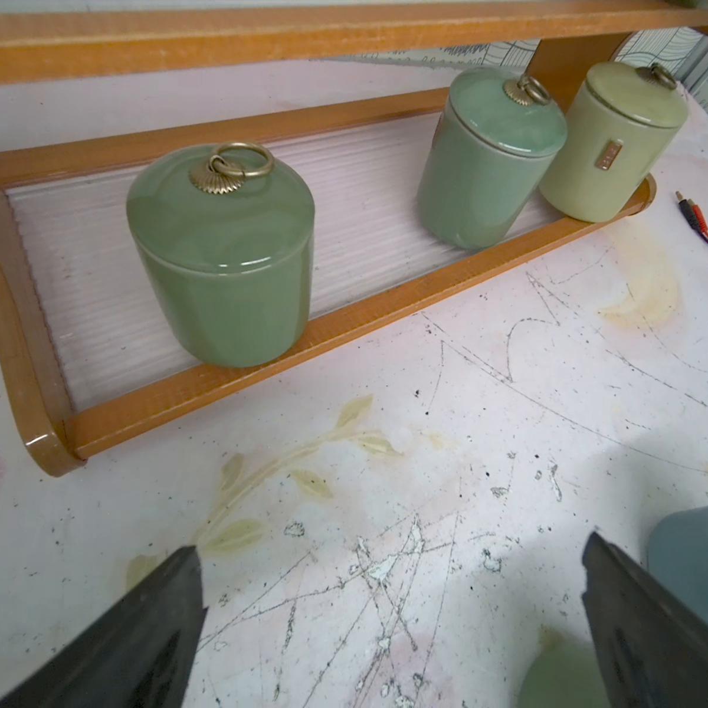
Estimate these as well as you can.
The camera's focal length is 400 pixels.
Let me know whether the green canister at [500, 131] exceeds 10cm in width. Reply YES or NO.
NO
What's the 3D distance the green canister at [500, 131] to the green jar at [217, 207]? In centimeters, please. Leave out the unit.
16.6
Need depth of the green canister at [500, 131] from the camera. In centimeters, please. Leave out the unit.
23.3
